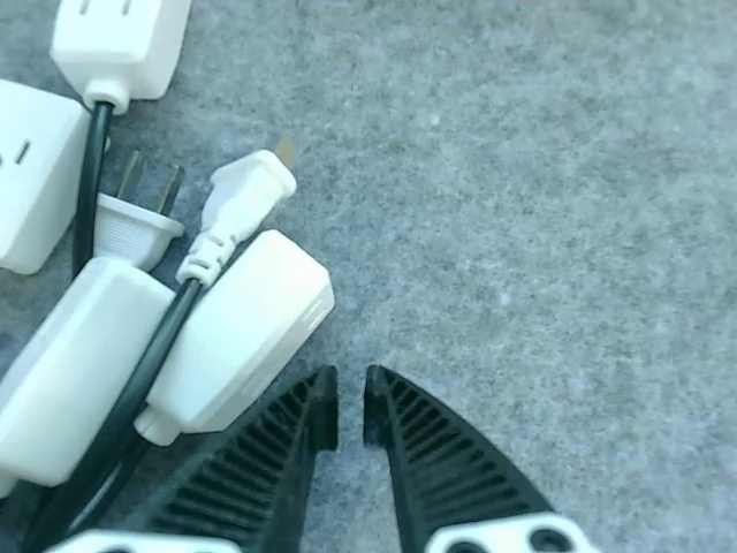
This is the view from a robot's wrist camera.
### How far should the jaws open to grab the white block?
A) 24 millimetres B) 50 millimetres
A

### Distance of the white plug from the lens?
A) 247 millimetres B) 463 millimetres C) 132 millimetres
C

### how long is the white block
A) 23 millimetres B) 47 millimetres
B

